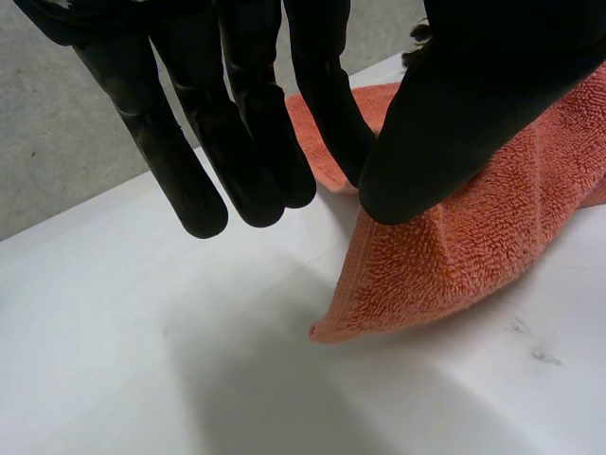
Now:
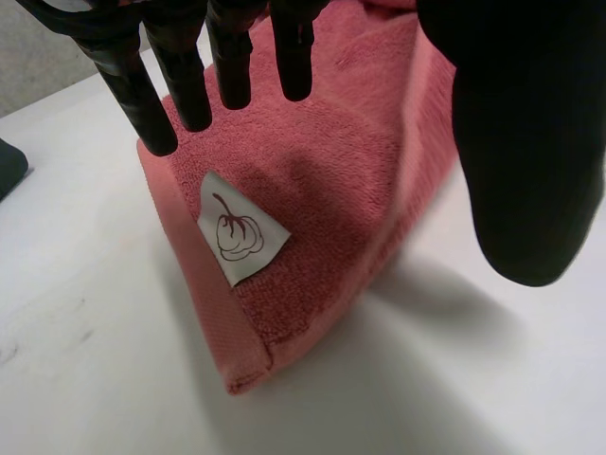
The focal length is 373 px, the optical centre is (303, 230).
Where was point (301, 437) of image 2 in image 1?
out of view
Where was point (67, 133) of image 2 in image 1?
[34, 274]
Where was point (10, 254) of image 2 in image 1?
out of view
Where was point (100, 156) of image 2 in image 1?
[55, 306]
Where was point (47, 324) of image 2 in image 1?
out of view
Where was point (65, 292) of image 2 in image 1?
out of view
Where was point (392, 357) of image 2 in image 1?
out of view
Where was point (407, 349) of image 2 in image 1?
out of view
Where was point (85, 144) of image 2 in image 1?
[46, 289]
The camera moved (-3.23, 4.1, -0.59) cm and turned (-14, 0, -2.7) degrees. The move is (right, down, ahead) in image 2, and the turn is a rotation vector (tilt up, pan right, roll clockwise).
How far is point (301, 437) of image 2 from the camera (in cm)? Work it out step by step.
In image 1: out of view, so can't triangulate
Estimated depth: about 11.6 cm
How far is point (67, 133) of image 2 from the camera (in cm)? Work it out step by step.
In image 1: (34, 274)
Lens distortion: small
With the camera's turn undone = (34, 274) rotated by (14, 0, 2.7) degrees = (33, 170)
Disparity in y = 170 - 133 = 37 px
Pixels from centre = 170 - 230 = -60 px
Depth = (focal length * move down - pixels from centre * move ahead) / disparity = (373 * 4.1 - (-60) * (-0.59)) / 37 = (1529.3 - 35.4) / 37 = 1493.9 / 37 = 40.4 cm
